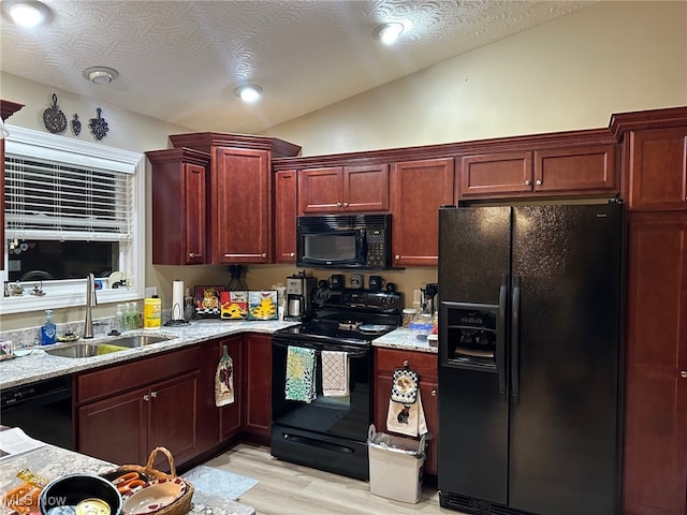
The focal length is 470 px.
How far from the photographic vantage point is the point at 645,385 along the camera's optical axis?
2461mm

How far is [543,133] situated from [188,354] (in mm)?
2753

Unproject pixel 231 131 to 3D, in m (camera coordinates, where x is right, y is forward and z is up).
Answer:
(-1.00, 4.20, 1.13)

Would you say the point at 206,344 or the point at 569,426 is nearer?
the point at 569,426

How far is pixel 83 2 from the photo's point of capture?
2.22 metres

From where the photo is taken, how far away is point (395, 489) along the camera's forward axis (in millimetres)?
2857

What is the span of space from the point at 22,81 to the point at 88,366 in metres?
1.76

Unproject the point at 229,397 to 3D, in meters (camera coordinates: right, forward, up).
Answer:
(-0.82, 3.36, -1.00)

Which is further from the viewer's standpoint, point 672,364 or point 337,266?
point 337,266

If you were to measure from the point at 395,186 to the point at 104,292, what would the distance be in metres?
2.22

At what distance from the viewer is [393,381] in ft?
9.70

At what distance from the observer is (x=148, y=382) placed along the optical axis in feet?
9.25

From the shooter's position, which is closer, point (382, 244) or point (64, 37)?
point (64, 37)

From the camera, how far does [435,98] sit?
3.57 metres

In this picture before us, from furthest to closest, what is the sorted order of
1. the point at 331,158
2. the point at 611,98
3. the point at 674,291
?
the point at 331,158, the point at 611,98, the point at 674,291

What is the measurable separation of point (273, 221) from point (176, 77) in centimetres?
128

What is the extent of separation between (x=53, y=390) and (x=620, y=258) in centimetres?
291

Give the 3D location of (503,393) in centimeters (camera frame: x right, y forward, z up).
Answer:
(88, 259, -75)

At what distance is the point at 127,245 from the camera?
3582mm

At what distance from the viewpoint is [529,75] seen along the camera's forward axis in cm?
326

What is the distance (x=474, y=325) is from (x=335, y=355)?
36.8 inches

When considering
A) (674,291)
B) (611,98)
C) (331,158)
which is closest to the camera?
(674,291)

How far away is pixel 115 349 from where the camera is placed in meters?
3.08
